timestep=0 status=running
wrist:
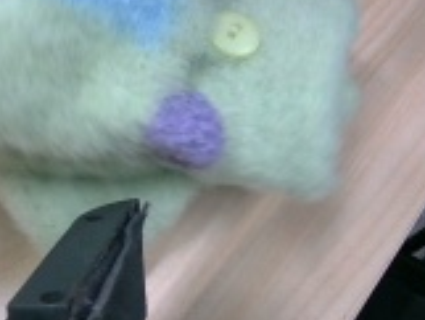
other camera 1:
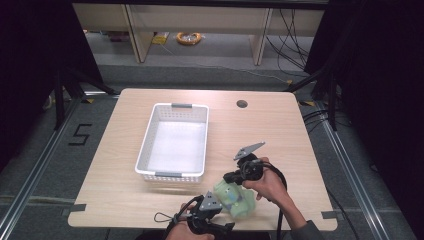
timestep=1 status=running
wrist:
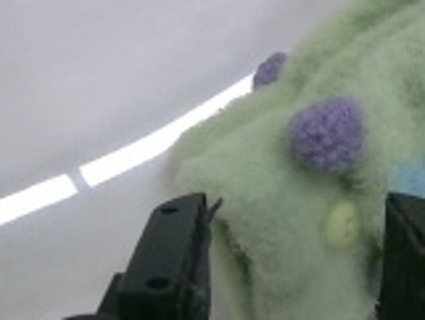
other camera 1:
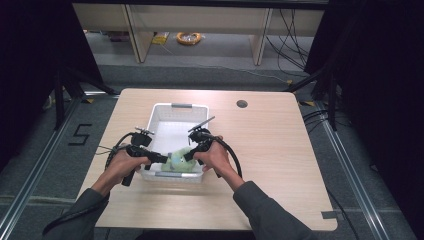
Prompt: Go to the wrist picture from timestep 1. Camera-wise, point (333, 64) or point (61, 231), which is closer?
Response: Point (333, 64).

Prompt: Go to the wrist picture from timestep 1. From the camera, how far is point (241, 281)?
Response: Around 12.8 cm.

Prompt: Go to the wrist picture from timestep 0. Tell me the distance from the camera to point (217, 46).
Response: Around 11.9 cm.

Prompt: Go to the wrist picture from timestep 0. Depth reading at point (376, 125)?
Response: Around 17.2 cm.

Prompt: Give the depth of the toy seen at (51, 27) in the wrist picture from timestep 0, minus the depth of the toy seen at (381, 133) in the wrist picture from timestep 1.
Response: -2.2 cm.

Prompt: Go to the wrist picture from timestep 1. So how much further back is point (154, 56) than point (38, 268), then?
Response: Around 2.5 cm.

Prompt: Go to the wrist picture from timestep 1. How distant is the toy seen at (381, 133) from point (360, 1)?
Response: Around 3.7 cm.

